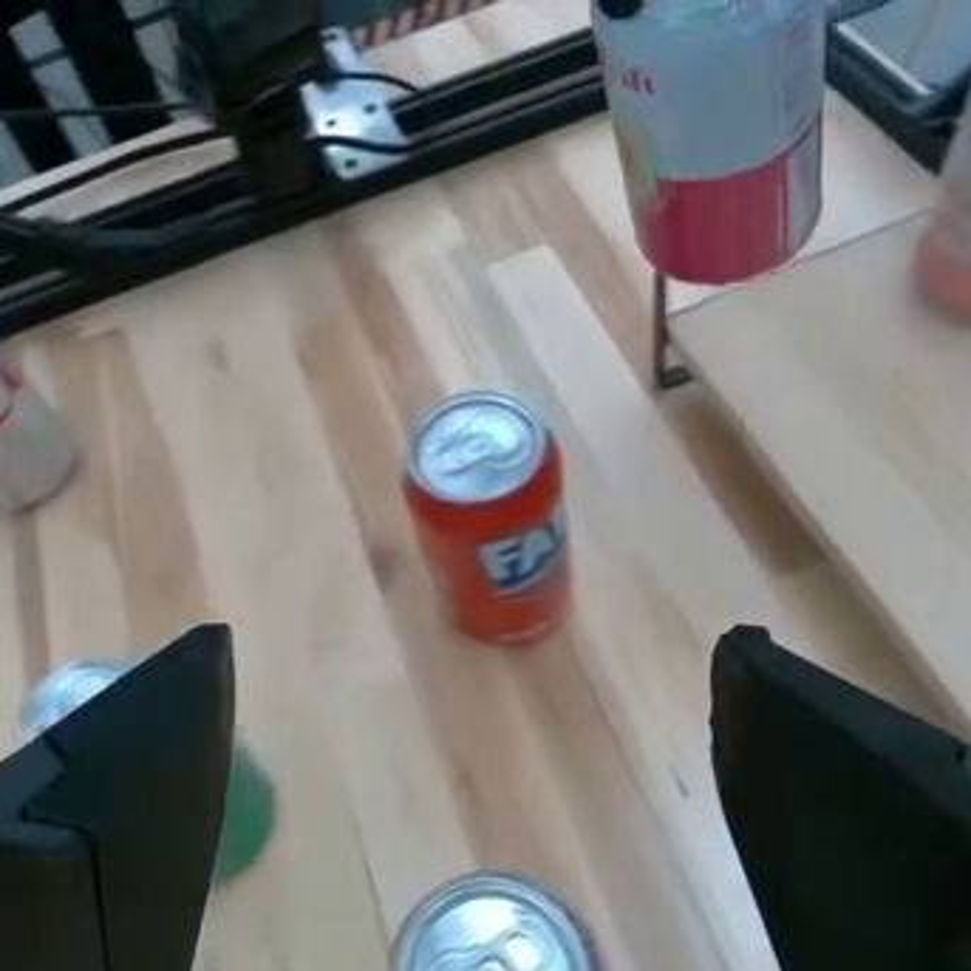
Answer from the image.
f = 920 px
i need the depth for the red can at (482,477)
Answer in inches. Leave out the unit.
Answer:
13.9
Planning a pinch grasp on the red can at (482,477): how wide is it in inches? Leave out the unit.
Answer:
2.3
